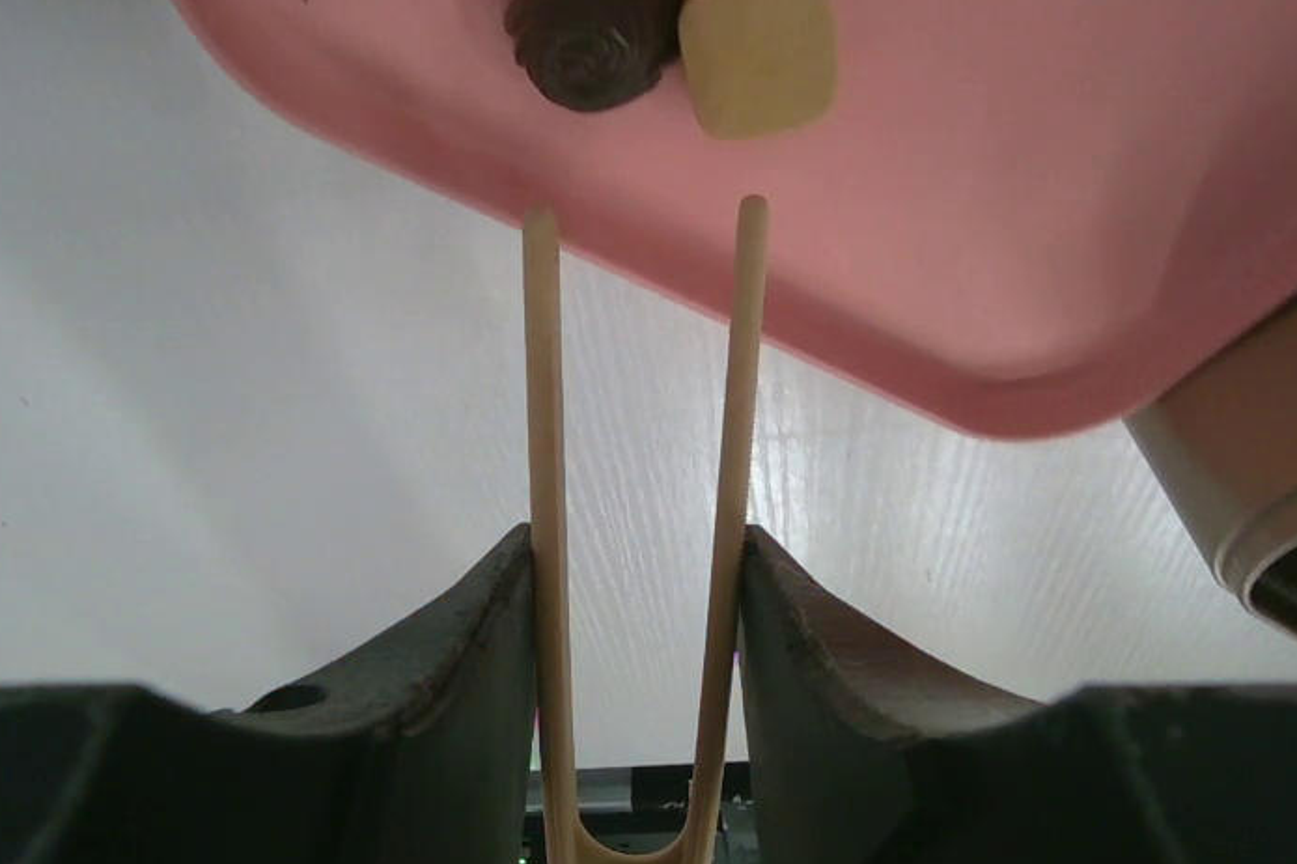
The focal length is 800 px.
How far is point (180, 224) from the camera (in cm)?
17.2
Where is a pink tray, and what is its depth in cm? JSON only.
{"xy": [1096, 163], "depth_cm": 15.9}
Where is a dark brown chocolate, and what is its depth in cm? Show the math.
Location: (592, 36)
Edges: (516, 51), (678, 51)
Apparent size = 678 − 516 = 162 px
True size ≈ 2.7 cm
Distance = focal length × true size ÷ apparent size = 800 × 2.7 ÷ 162 = 13.3 cm
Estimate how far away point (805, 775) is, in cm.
7.6
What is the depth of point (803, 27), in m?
0.132
